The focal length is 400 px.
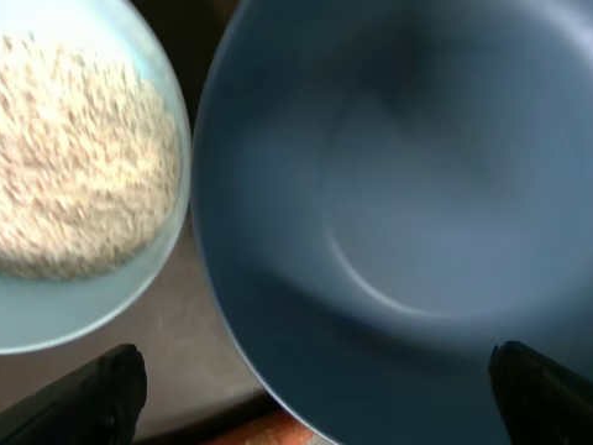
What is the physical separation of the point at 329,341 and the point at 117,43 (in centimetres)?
13.4

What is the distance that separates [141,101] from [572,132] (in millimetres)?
177

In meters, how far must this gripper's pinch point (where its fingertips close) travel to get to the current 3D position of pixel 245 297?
0.049

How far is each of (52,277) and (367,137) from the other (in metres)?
0.135

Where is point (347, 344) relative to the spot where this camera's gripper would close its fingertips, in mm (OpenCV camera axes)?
(18, 17, 73)

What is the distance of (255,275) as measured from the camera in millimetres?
147

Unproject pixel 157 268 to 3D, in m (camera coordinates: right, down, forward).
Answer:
(-0.041, 0.014, 0.122)

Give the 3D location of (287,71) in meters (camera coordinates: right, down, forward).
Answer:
(-0.003, -0.053, 0.141)

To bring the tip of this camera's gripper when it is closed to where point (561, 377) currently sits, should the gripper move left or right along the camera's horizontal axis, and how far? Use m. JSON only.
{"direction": "right", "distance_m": 0.045}

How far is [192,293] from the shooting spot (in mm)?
172

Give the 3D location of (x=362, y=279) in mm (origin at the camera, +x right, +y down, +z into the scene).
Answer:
(29, 25, 174)

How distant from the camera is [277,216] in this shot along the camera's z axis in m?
0.160

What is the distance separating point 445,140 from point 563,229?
0.069 meters

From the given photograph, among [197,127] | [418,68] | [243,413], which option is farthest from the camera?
[243,413]

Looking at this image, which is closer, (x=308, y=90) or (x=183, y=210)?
(x=183, y=210)

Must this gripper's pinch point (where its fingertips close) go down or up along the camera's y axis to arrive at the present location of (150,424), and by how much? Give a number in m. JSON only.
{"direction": "down", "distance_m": 0.056}

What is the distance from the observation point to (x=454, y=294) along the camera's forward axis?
0.581 ft

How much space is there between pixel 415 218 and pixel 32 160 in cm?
15.0

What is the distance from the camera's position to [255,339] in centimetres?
13.5

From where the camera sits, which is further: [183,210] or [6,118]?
[6,118]

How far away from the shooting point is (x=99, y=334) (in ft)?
0.568

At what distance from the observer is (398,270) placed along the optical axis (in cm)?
17.4

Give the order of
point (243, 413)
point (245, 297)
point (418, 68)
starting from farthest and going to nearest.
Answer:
point (243, 413), point (418, 68), point (245, 297)

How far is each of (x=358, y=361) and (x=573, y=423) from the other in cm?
10.5

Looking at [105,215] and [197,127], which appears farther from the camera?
[105,215]

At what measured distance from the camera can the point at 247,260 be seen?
0.474 feet

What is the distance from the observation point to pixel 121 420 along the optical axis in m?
0.087
